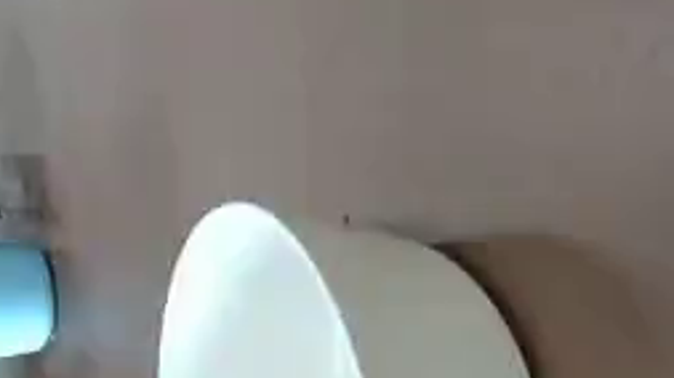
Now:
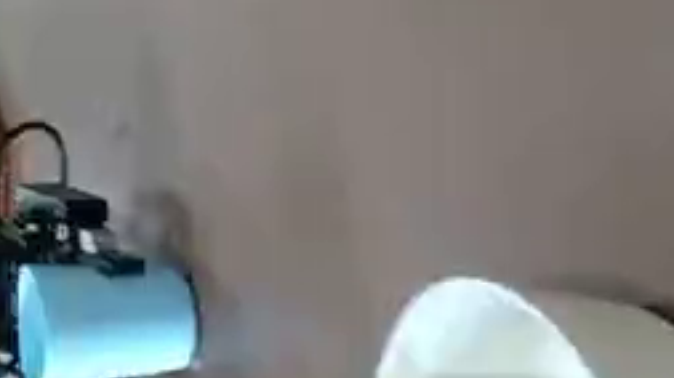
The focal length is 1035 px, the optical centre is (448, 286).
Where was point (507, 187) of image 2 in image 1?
[321, 136]
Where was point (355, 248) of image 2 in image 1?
[191, 209]
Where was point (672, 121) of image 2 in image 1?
[463, 55]
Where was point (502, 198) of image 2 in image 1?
[316, 147]
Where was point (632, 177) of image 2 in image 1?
[428, 117]
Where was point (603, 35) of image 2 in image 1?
out of view
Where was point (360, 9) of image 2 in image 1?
out of view
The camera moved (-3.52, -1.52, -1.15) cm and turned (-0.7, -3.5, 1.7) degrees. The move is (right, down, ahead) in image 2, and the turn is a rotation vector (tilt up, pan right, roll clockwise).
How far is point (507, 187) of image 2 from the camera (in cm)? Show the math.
Same point in image 1: (321, 136)
Lens distortion: small
Without the rotation = (321, 136) rotated by (0.7, 3.5, -1.7) degrees = (380, 127)
Parallax in x = 380 - 507 = -127 px
Pixels from centre = 380 - 448 = -68 px
Depth = (focal length · move right - pixels from centre · move ahead) / parallax = (1035 · (-3.52) - (-68) · (-1.15)) / (-127) = (-3643.2 - 78.2) / (-127) = -3721.4 / (-127) = 29.3 cm
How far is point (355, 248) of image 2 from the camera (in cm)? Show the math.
Same point in image 1: (191, 209)
Lens distortion: small
Without the rotation = (191, 209) rotated by (0.7, 3.5, -1.7) degrees = (255, 204)
Parallax in x = 255 - 355 = -100 px
Pixels from centre = 255 - 448 = -193 px
Depth = (focal length · move right - pixels from centre · move ahead) / parallax = (1035 · (-3.52) - (-193) · (-1.15)) / (-100) = (-3643.2 - 221.95) / (-100) = -3865.15 / (-100) = 38.7 cm
